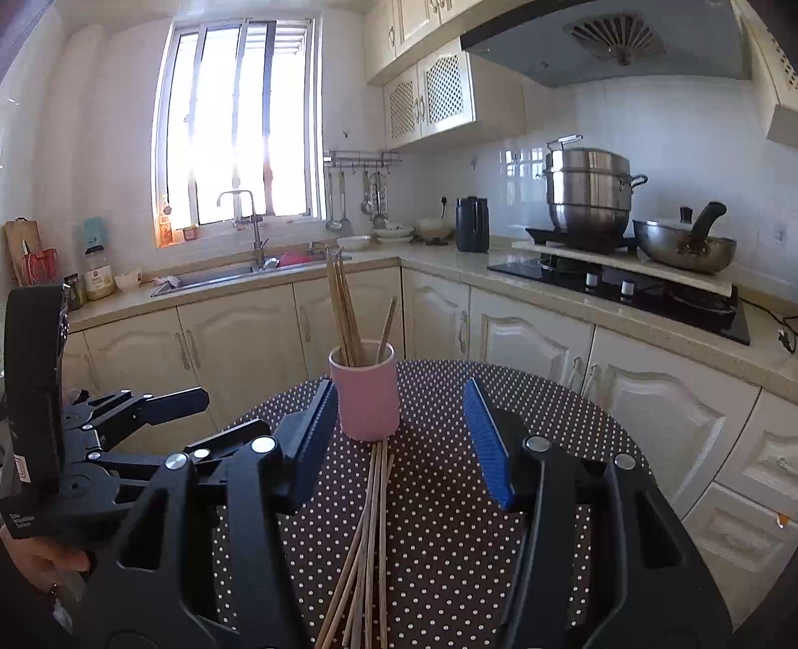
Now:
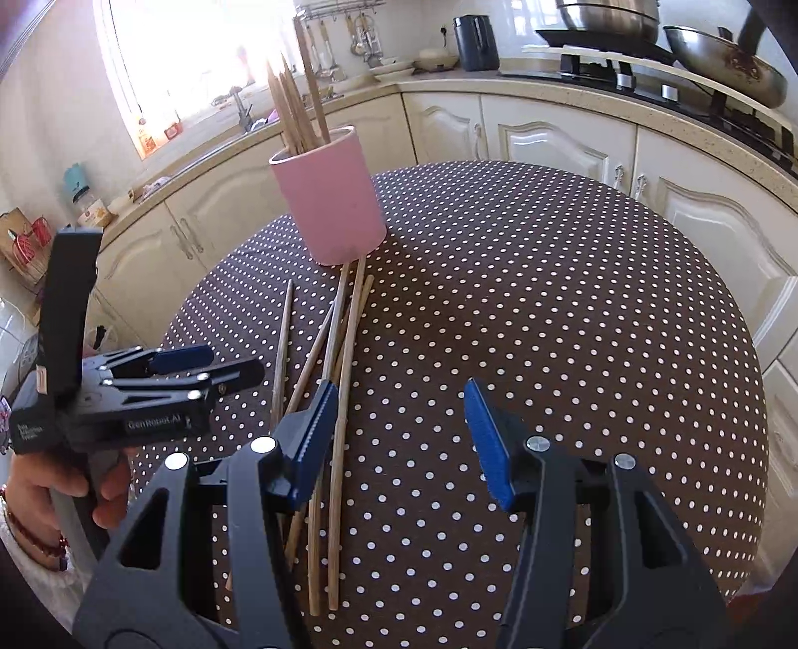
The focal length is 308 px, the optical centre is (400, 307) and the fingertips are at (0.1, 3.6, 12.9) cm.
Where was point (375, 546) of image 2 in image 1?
[404, 635]
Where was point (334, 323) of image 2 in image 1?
[370, 487]
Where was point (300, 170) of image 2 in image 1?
[353, 377]
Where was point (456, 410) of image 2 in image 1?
[458, 552]
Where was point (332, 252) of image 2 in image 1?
[362, 433]
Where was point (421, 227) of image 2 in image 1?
[425, 421]
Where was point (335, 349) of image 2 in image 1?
[373, 505]
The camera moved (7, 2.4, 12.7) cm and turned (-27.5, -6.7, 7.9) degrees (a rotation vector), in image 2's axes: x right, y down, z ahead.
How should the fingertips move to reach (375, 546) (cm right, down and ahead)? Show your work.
Same point in image 1: (404, 635)
Lens distortion: too large to triangulate
Depth by eye ~ 11.6 cm
Right of the camera ~ -1.2 cm
Down from the camera ~ 11.7 cm
From the fingertips = (right, down, depth) - fingertips = (-1.2, 11.7, 11.6) - (0.1, 3.6, 12.9) = (-1.3, 8.1, -1.3) cm
Would closing now pinch that exact spot? no
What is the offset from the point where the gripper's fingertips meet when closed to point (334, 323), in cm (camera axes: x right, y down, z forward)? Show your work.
Same point in image 1: (370, 487)
Lens distortion: large, but it mostly cancels out here
With the camera's turn undone = (370, 487) rotated by (27.5, 6.7, -7.9) degrees = (420, 322)
Parallax in x = 420 - 334 = 86 px
Pixels from centre = 420 - 400 = 20 px
Depth = (focal length * move right - pixels from centre * move ahead) / parallax = (308 * 7 - 20 * 12.7) / 86 = (2156 - 254) / 86 = 1902 / 86 = 22.1 cm
Right of the camera = (x - centre x) * depth / focal length = (334 - 400) * 22.1 / 308 = -4.7 cm
Down from the camera = (y - centre y) * depth / focal length = (323 - 307) * 22.1 / 308 = 1.1 cm
From the fingertips = (right, down, depth) - fingertips = (-4.7, 1.1, 22.1) - (0.1, 3.6, 12.9) = (-4.8, -2.5, 9.2) cm
Would closing now pinch that exact spot? no
